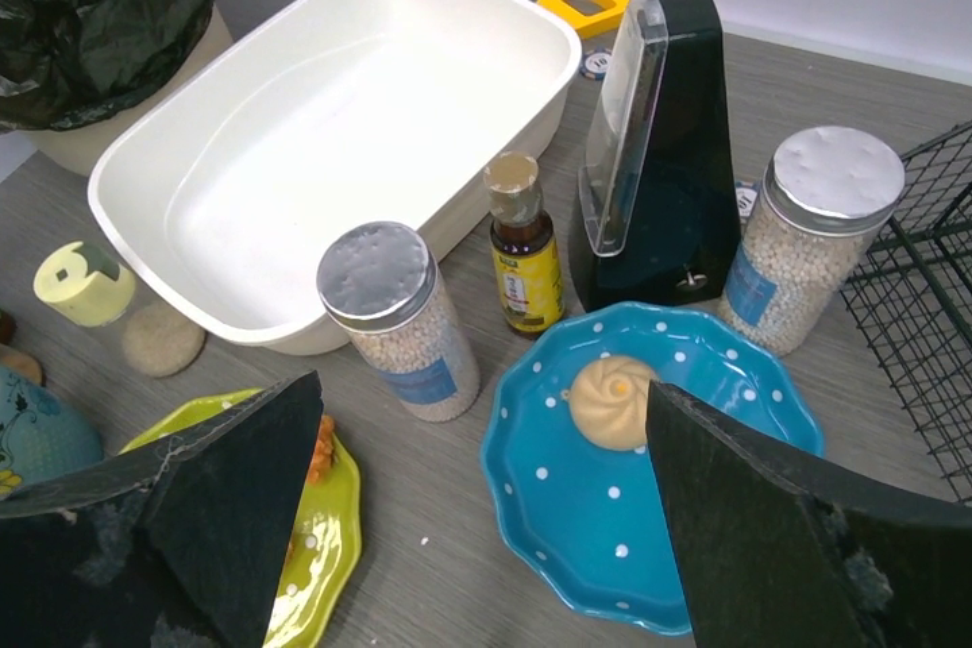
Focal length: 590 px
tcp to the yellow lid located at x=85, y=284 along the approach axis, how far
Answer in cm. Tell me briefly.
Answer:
I'd say 16.8cm.
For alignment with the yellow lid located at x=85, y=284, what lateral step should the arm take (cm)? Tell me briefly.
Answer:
About 25.2cm left, I think.
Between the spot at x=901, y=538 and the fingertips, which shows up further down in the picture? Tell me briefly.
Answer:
In the picture, the spot at x=901, y=538 appears further down.
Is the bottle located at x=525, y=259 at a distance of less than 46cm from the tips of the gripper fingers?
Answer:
yes
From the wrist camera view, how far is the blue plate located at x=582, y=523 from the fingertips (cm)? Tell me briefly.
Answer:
22.7cm in a straight line.
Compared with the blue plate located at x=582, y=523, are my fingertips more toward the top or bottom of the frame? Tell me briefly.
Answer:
The fingertips are closer to the top edge than the blue plate located at x=582, y=523.
